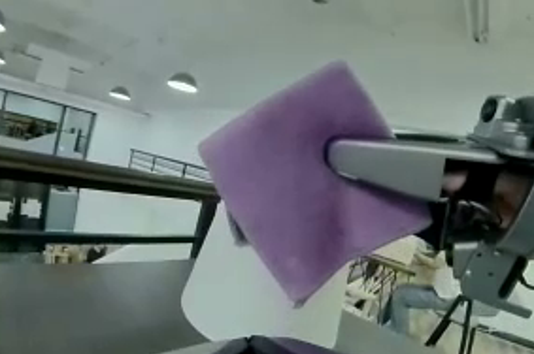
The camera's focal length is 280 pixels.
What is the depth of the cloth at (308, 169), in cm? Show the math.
Real size: about 13.0 cm
Endpoints: (265, 99), (361, 255)
Apparent size = sqrt((361 - 265)^2 + (255 - 99)^2) = 183 px
Depth = focal length * real size / apparent size = 280 * 13.0 / 183 = 19.9 cm
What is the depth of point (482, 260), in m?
0.148
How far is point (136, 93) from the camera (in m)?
6.408
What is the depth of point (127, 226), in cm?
591.0
